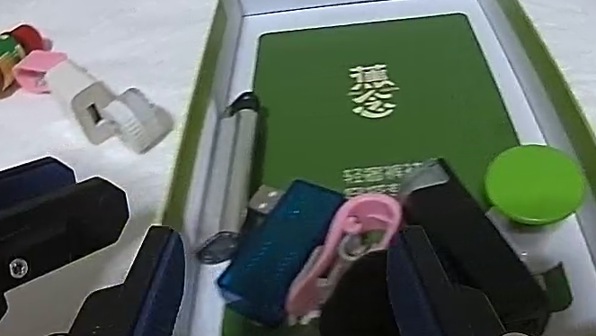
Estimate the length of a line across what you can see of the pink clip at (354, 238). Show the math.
Actual size: about 5.0 cm
Edge pixels: (300, 317), (385, 195)
Apparent size = sqrt((385 - 300)^2 + (317 - 195)^2) = 149 px
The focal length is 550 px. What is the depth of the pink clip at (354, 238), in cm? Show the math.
Depth = focal length * actual size / apparent size = 550 * 5.0 / 149 = 18.5 cm
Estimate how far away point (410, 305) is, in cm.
9.5
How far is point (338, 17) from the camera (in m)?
0.31
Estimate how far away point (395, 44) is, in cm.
28.3
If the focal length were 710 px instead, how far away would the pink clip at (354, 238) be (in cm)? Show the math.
Depth = focal length * actual size / apparent size = 710 * 5.0 / 149 = 23.8 cm
